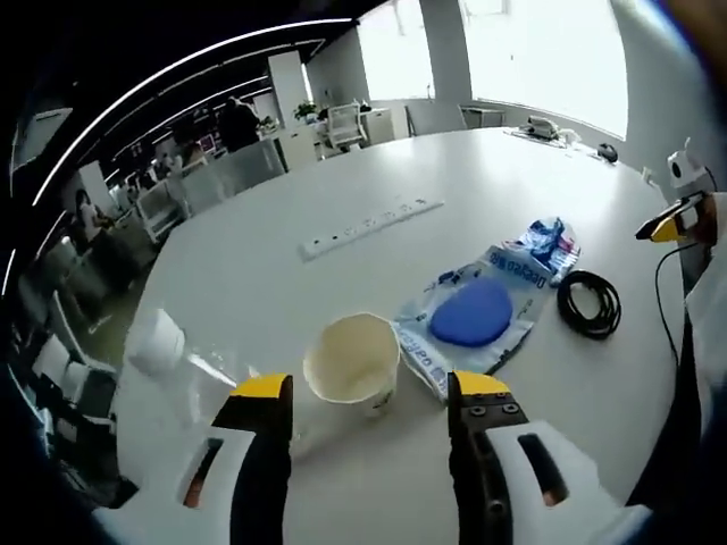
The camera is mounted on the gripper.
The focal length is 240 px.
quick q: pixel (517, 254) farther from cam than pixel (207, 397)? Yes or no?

yes

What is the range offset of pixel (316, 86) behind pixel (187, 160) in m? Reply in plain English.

In this image, pixel (316, 86) is behind pixel (187, 160) by roughly 2.80 m.

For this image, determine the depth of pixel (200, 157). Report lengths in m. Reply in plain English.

Looking through the camera, pixel (200, 157) is about 1.86 m away.

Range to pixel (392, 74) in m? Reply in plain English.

From the viewpoint of this photo, pixel (392, 74) is 2.85 m away.

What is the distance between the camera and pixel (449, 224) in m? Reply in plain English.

Relative to the camera, pixel (449, 224) sits at a depth of 0.40 m.

